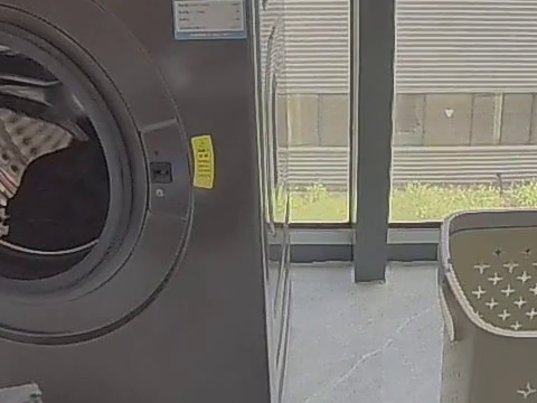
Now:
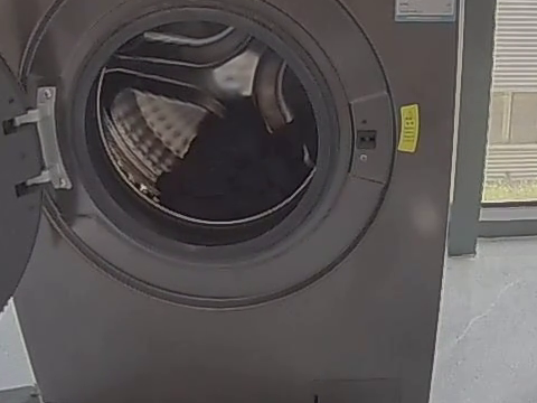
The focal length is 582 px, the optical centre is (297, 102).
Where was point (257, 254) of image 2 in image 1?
[67, 290]
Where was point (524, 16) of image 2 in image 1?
[436, 22]
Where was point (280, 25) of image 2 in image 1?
[59, 45]
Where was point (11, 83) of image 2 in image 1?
out of view
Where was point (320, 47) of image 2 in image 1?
[100, 69]
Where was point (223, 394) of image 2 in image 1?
out of view
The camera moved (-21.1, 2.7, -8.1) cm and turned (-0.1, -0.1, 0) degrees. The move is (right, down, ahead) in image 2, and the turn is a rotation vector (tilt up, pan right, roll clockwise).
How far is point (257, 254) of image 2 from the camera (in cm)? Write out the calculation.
Same point in image 1: (67, 290)
Lens distortion: too large to triangulate
Depth ~ 69.9 cm
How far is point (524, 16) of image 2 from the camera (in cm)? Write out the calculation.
Same point in image 1: (436, 22)
Lens distortion: too large to triangulate
Depth ~ 118.7 cm
